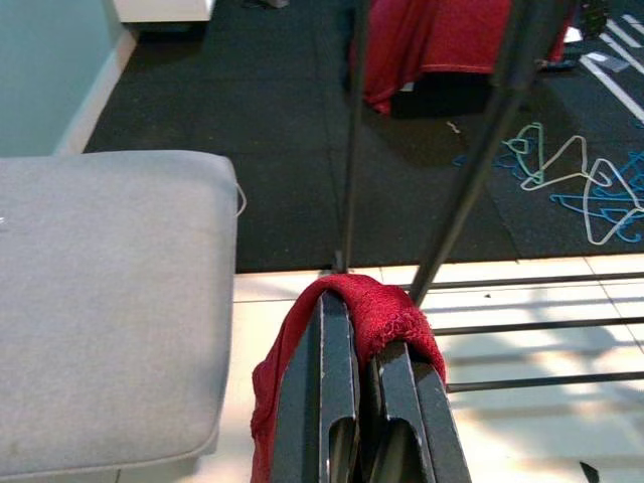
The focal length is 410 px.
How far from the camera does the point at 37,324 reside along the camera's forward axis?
53.7 cm

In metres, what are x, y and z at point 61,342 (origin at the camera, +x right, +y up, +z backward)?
(-0.333, -0.133, -0.524)

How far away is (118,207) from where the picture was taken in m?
0.68

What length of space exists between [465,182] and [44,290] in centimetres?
57.1

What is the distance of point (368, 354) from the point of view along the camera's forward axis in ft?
0.25

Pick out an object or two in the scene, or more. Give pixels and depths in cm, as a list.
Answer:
- grey cushion (101, 302): 56.3 cm

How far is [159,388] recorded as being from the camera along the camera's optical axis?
0.50m

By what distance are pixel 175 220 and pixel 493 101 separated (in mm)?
544

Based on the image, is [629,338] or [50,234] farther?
[629,338]

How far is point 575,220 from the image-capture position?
3.976ft

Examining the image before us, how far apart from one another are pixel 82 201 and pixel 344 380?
2.425ft

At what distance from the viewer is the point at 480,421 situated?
84.7 centimetres

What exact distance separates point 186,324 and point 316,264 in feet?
1.83

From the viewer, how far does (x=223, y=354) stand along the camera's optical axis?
564 millimetres

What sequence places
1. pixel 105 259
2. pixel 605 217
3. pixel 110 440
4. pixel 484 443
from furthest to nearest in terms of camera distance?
pixel 605 217, pixel 484 443, pixel 105 259, pixel 110 440

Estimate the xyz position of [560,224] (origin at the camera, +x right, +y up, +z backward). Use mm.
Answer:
(711, 43, -1201)

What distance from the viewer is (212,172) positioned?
0.76m
